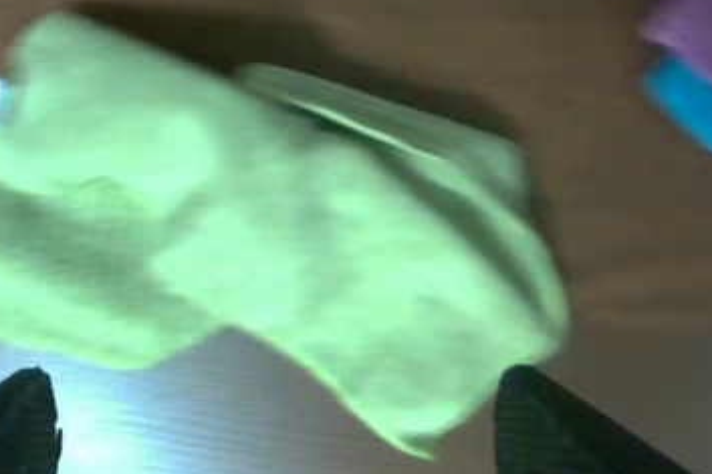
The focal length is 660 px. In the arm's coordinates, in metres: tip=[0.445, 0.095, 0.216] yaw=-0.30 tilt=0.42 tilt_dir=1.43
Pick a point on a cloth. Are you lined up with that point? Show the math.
Cloth: at (234, 247)
Where the gripper would land: (300, 252)
Offset right in the image ≈ -0.029 m
Offset up in the image ≈ 0.003 m
Image right, in the arm's axes = (cos(yaw), sin(yaw)) = (cos(-0.30), sin(-0.30)) = (0.955, -0.296)
Image up, in the arm's axes = (-sin(yaw), cos(yaw)) = (0.296, 0.955)
Move = offset right × image right + offset up × image up = -0.029 × (0.955, -0.296) + 0.003 × (0.296, 0.955) = (-0.027, 0.011) m
Target = tip + move = (0.445, 0.095) + (-0.027, 0.011) = (0.418, 0.106) m
Length of the move = √((-0.027)² + 0.011²) = 0.029 m
Lined up (within 0.02 m)? 0.029 ≥ 0.02, so no
